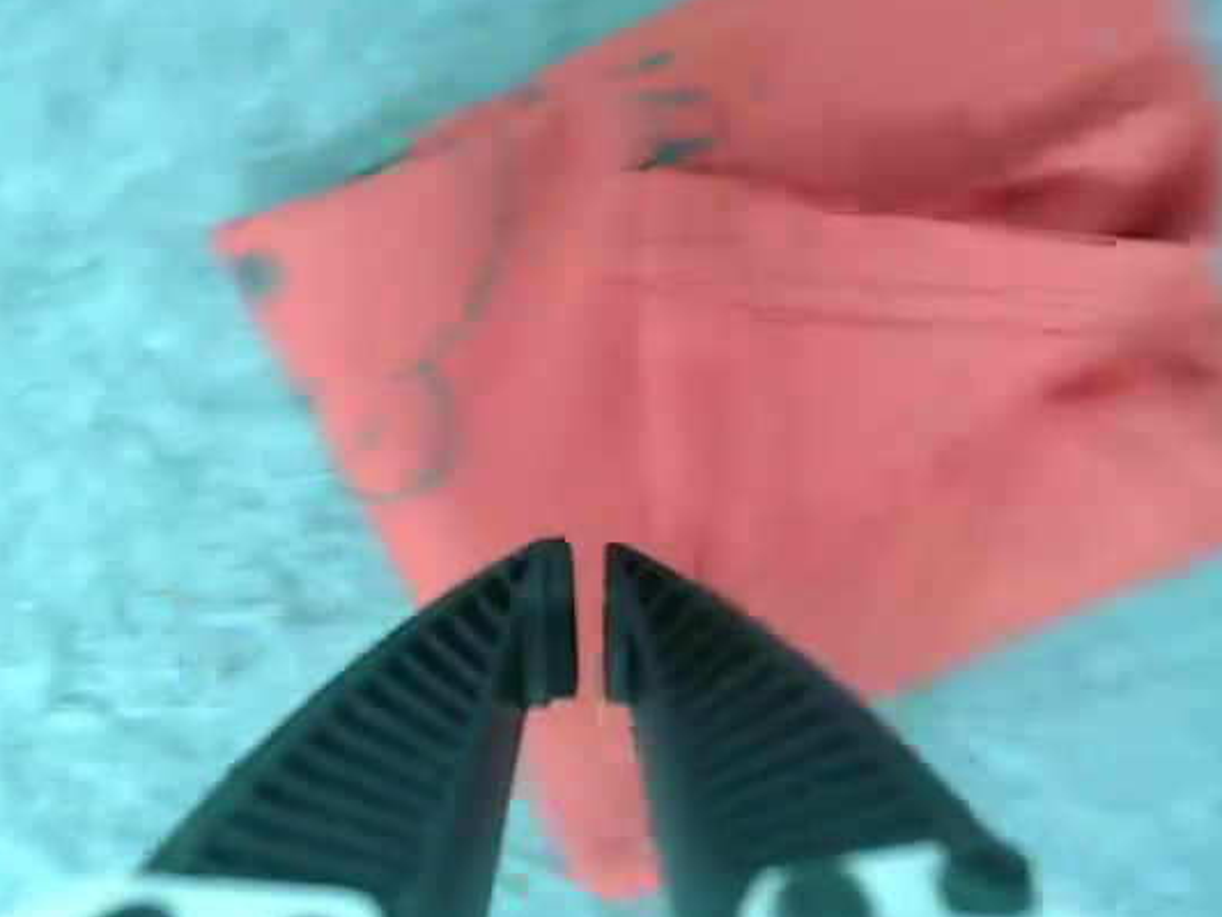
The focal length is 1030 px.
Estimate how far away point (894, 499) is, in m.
0.212
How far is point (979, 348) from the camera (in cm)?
20.3
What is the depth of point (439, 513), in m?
0.211
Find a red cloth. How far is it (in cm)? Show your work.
Pixel: (818, 293)
Endpoints: (661, 16), (977, 652)
Span in pixels = sqrt((977 - 661)^2 + (652 - 16)^2) = 710 px
True span: about 14.4 cm
Depth = focal length * true span / span in pixels = 1030 * 14.4 / 710 = 20.9 cm
